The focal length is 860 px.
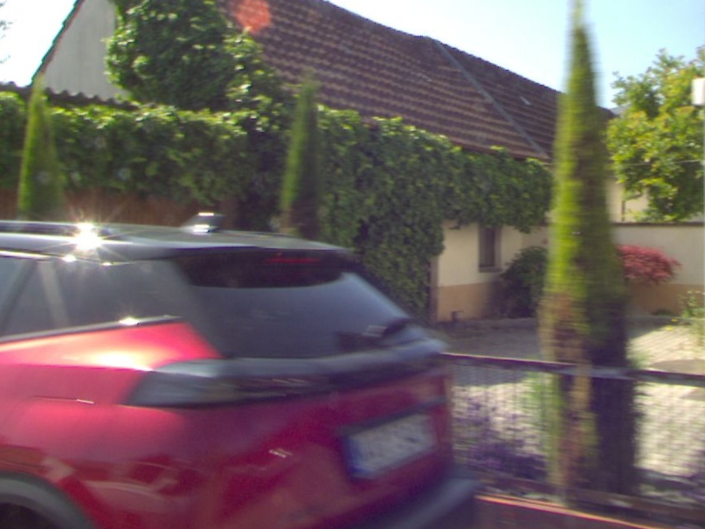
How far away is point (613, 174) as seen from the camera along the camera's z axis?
13.0 ft

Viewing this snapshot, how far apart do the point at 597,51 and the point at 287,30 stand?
29.7 feet

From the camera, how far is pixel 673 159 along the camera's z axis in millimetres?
15456

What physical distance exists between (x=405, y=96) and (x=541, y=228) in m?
4.62

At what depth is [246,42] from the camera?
10.3 m

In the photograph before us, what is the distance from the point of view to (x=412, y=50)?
55.1ft

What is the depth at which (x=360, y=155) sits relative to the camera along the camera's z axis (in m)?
10.7

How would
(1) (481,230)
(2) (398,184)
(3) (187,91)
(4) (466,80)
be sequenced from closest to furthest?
(3) (187,91), (2) (398,184), (1) (481,230), (4) (466,80)

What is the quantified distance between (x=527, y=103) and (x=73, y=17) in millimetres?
10931

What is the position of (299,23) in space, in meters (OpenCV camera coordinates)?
(-0.80, -3.57, 13.12)

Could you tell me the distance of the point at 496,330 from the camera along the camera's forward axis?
44.7 feet

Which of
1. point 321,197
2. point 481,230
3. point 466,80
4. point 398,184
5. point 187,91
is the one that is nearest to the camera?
point 321,197

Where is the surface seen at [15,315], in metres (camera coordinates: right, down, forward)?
(-1.07, 0.15, 2.85)

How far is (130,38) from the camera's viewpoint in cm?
1115

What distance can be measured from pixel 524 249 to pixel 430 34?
18.4ft

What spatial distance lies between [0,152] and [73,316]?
5.13 m

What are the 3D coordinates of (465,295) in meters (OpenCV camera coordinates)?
(2.02, 0.52, 15.09)

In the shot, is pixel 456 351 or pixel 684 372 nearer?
pixel 684 372

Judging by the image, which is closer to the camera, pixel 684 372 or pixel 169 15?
pixel 684 372

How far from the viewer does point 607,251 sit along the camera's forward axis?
3.90 meters

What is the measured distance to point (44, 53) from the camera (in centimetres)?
1271

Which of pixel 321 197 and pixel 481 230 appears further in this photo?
pixel 481 230

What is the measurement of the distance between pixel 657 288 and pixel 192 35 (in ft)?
31.2
